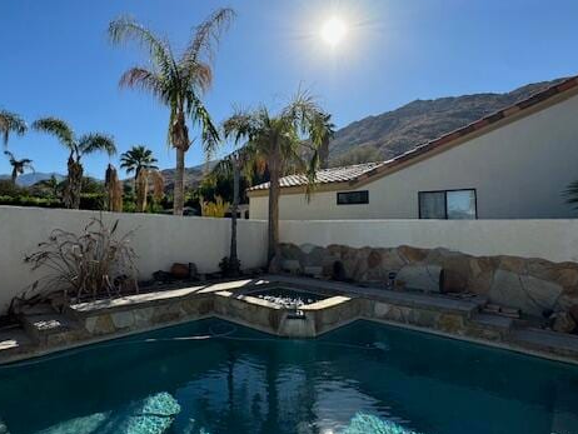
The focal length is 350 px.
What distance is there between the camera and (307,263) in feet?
40.6

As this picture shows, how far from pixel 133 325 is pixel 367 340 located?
4.79 metres

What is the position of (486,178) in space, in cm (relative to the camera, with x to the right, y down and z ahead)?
(622, -129, 1203)

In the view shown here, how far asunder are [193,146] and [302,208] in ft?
21.8

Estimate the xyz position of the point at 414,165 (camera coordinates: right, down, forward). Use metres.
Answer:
(4.54, -1.94, 13.49)

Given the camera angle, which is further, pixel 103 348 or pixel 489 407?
pixel 103 348

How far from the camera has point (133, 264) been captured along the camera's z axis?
9.07 metres

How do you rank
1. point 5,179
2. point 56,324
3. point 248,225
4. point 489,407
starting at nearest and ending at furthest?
1. point 489,407
2. point 56,324
3. point 248,225
4. point 5,179

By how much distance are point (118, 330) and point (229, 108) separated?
7.99 metres

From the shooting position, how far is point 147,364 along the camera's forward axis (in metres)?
5.75

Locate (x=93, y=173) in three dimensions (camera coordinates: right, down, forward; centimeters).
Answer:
(-1259, -282, 2097)

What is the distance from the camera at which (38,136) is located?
65.0ft

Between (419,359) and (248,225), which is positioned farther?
(248,225)

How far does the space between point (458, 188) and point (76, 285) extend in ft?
39.0

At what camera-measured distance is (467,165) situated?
1239cm

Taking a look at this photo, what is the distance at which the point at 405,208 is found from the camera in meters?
13.6

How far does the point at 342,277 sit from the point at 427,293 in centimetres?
255

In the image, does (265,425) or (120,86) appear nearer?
(265,425)

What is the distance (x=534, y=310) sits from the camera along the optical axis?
835cm

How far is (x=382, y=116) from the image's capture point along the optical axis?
74.1 metres

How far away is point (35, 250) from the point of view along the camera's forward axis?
23.9 feet

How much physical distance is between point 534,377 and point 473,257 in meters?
3.81

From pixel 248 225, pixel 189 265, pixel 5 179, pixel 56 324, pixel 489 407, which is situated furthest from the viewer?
pixel 5 179
